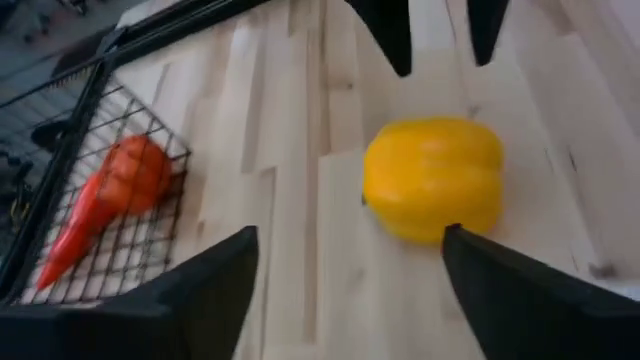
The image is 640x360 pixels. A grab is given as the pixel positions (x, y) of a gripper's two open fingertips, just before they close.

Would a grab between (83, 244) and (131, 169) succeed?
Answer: No

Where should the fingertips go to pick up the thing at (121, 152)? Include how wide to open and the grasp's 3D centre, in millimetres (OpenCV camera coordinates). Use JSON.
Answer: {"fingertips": [[116, 214], [159, 139]], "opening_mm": 90, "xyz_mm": [-194, -8, 339]}

